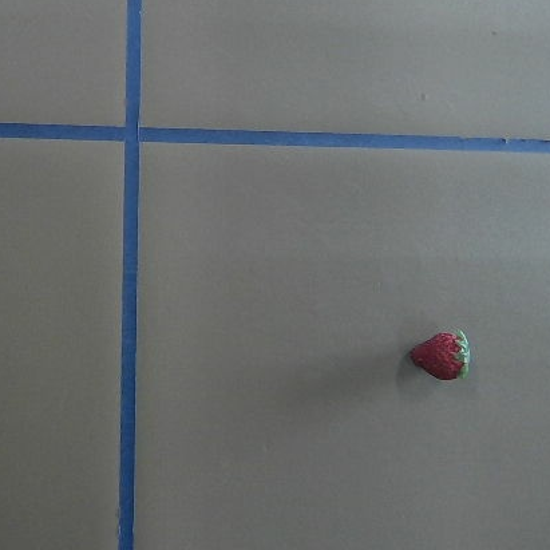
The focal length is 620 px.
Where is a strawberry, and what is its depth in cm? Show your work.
Position in the image: (443, 356)
Edges: (416, 363), (469, 350)
Size in pixels = sqrt((469 - 416)^2 + (363 - 350)^2) = 55 px
Real size ≈ 3.5 cm
Depth = focal length * real size / size in pixels = 620 * 3.5 / 55 = 39.5 cm
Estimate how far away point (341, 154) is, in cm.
43.7
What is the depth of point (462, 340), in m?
0.413
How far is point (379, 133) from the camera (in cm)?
44.0
